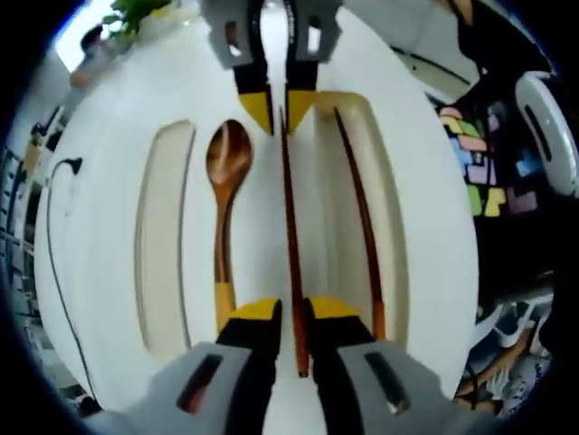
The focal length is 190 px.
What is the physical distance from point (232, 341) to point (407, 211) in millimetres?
152

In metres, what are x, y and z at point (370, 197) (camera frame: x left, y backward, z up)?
(-0.060, -0.140, 0.014)

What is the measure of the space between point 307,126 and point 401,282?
154 mm

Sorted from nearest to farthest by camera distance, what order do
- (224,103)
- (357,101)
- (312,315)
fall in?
(312,315), (357,101), (224,103)

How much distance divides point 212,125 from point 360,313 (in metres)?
0.212

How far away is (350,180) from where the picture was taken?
0.144 meters

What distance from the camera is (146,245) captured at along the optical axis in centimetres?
13.2

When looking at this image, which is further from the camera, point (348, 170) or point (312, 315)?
point (348, 170)

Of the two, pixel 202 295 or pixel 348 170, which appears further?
pixel 348 170

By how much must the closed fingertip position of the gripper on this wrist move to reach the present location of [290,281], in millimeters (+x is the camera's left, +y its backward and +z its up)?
(0, 0, 5)

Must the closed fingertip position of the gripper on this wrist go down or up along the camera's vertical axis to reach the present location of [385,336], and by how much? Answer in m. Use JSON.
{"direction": "down", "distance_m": 0.043}

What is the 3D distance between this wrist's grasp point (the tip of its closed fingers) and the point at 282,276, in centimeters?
1.0

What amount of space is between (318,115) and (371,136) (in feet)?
0.175

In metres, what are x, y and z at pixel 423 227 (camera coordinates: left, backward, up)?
(-0.110, -0.134, -0.011)

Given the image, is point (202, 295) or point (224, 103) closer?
point (202, 295)

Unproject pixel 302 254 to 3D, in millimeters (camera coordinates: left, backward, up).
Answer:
(-5, -131, -28)

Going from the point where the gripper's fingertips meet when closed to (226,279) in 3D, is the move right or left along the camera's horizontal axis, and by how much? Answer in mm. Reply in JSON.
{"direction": "left", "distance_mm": 45}

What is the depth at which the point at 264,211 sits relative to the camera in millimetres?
139

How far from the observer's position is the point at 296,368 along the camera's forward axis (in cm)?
10.8

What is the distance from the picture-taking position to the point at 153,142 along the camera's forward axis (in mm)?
159

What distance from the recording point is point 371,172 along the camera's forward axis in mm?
146

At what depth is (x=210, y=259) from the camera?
13.0 centimetres

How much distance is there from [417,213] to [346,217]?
0.217ft

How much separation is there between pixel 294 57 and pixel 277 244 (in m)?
0.130

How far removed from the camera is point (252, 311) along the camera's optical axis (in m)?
0.086

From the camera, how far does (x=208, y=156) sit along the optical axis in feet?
0.467

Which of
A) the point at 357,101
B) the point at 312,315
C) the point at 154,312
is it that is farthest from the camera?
the point at 357,101
